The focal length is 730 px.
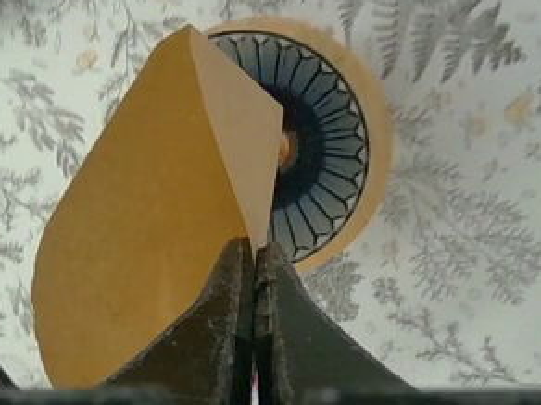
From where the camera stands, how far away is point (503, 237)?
468mm

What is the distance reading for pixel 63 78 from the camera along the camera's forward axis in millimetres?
482

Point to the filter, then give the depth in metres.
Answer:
[147,204], 0.163 metres

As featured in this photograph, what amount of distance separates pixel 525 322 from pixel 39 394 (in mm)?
476

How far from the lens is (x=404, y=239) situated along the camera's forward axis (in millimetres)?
473

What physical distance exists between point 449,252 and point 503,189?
0.173ft

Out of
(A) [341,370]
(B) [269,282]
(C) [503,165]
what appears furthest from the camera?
(C) [503,165]

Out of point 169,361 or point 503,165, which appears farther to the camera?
point 503,165

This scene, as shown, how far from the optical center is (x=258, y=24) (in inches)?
12.95

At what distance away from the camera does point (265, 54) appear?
300mm

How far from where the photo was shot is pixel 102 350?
17.1 centimetres

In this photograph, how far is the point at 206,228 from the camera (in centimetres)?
15.4

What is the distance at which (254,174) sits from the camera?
0.16 m

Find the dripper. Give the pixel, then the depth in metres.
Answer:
(319, 139), 0.327 metres

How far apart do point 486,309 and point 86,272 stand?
357 mm

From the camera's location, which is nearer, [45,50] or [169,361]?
[169,361]

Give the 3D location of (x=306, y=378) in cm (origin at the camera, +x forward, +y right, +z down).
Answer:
(8.1, 0.4, 1.9)

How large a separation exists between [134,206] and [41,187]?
34.9cm

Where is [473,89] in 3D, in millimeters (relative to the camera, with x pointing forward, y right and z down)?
(460, 129, -72)
